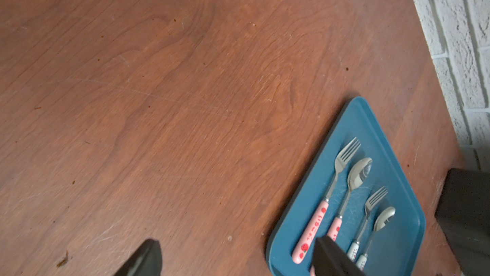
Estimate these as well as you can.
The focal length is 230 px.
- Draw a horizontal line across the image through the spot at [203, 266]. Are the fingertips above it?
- Yes
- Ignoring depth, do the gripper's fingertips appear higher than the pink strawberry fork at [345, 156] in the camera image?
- No
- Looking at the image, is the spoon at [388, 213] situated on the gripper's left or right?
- Right
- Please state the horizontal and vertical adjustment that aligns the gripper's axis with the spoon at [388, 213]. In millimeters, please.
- Right 257 millimeters / down 235 millimeters
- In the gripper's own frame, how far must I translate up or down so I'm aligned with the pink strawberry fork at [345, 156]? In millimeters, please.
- Down 122 millimeters
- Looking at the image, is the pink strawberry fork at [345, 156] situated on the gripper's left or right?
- Right
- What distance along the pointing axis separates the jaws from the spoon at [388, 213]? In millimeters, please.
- Around 218 millimeters
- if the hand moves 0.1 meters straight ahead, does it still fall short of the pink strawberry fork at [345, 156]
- Yes
